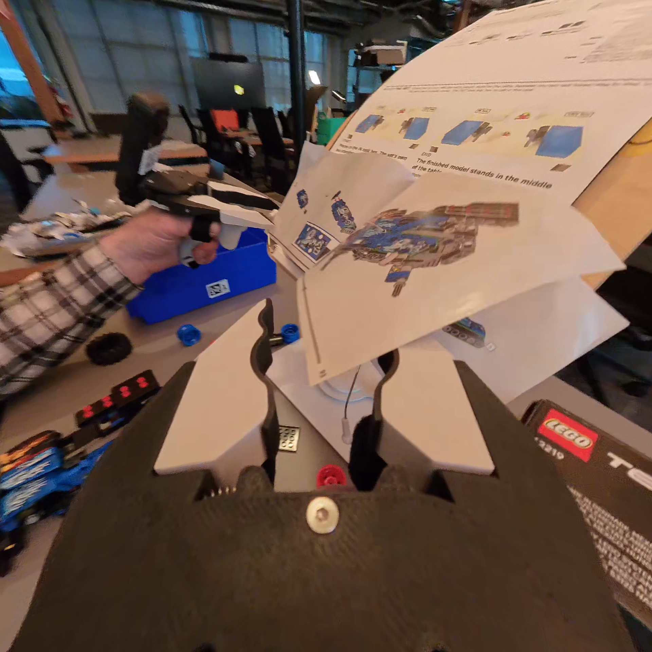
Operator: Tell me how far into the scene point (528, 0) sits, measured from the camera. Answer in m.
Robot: 4.819 metres
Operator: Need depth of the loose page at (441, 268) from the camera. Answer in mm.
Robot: 123 millimetres
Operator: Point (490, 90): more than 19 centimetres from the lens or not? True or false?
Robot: true
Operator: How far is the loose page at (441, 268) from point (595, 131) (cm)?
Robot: 16.7 centimetres
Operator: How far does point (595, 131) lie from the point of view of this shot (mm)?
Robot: 177 millimetres
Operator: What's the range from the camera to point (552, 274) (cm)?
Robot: 9.7 centimetres
